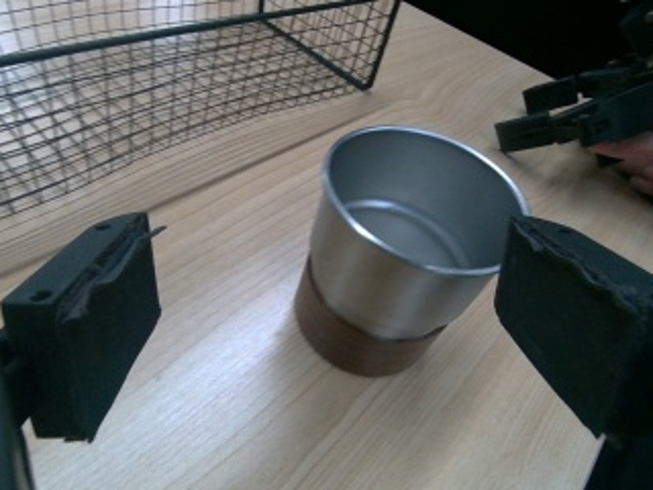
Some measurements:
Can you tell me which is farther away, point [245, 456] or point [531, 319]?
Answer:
point [245, 456]
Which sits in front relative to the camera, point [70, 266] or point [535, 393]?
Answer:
point [70, 266]
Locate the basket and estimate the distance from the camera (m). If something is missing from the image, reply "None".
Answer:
[90, 113], 0.278 m
